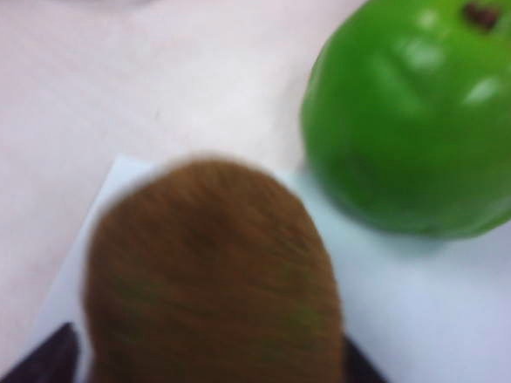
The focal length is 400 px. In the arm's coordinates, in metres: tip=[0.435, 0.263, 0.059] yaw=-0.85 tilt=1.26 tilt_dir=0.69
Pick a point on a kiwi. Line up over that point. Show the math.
Kiwi: at (212, 274)
Where the gripper would land: (201, 326)
Error right in the picture ≈ 0.002 m
Error up in the picture ≈ 0.006 m
Picture right, in the arm's axes = (cos(yaw), sin(yaw)) = (cos(-0.85), sin(-0.85)) = (0.660, -0.751)
Picture up, in the arm's axes = (-sin(yaw), cos(yaw)) = (0.751, 0.660)
Move = error right × picture right + error up × picture up = 0.002 × (0.660, -0.751) + 0.006 × (0.751, 0.660) = (0.006, 0.002) m
Target = tip + move = (0.435, 0.263) + (0.006, 0.002) = (0.441, 0.265) m
Distance to move = √(0.006² + 0.002²) = 0.006 m
Lined up to begin with (within 0.02 m)? 0.006 < 0.02, so yes
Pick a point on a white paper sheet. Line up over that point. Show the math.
White paper sheet: at (425, 313)
Where the gripper would land: (201, 326)
Error right in the picture ≈ 0.065 m
Error up in the picture ≈ 0.012 m
Picture right, in the arm's axes = (cos(yaw), sin(yaw)) = (cos(-0.85), sin(-0.85)) = (0.660, -0.751)
Picture up, in the arm's axes = (-sin(yaw), cos(yaw)) = (0.751, 0.660)
Move = error right × picture right + error up × picture up = 0.065 × (0.660, -0.751) + 0.012 × (0.751, 0.660) = (0.052, -0.041) m
Target = tip + move = (0.435, 0.263) + (0.052, -0.041) = (0.487, 0.222) m
Distance to move = √(0.052² + (-0.041)²) = 0.066 m
Lined up to begin with (within 0.02 m)? 0.066 ≥ 0.02, so no
